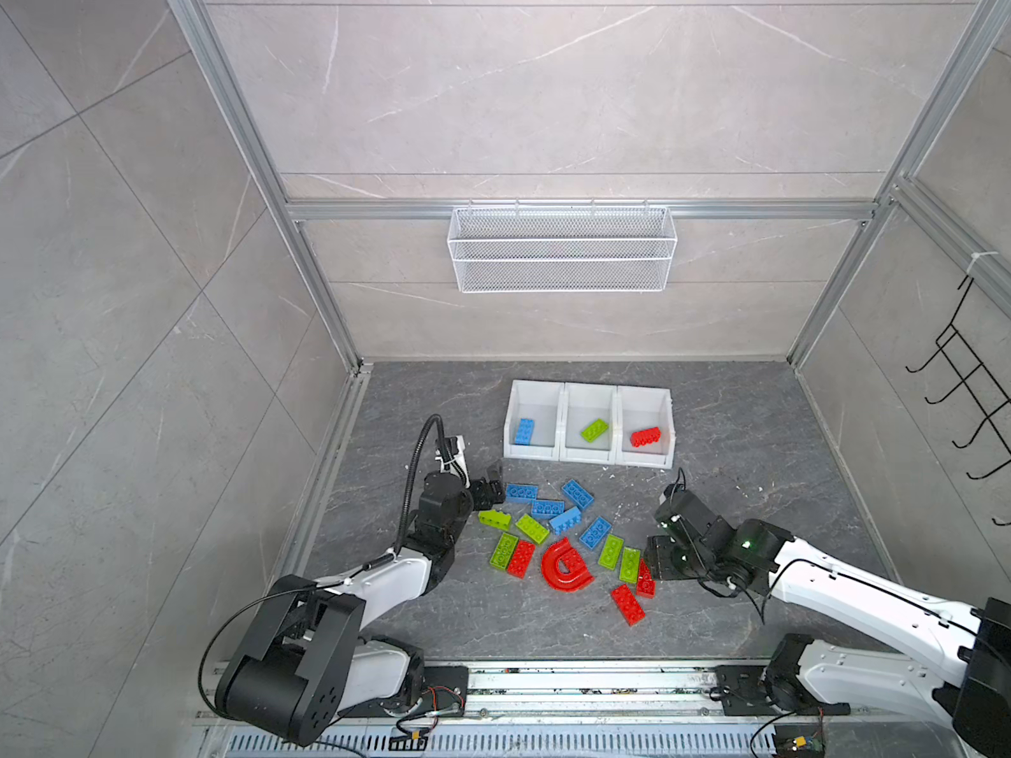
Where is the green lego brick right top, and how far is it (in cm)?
(593, 432), 107.4 cm
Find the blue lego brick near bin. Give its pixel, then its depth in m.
(524, 431), 1.069 m
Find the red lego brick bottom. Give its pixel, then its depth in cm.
(632, 613), 81.7 cm
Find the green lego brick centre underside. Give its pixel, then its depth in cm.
(610, 553), 90.1 cm
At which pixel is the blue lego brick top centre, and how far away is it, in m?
(581, 497), 0.956 m
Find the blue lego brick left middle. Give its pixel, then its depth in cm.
(515, 493), 96.3 cm
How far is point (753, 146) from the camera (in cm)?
86.4
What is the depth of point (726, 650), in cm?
79.7
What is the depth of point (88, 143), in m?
0.562
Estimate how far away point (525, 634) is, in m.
0.811
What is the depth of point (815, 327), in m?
1.160
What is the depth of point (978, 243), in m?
0.732
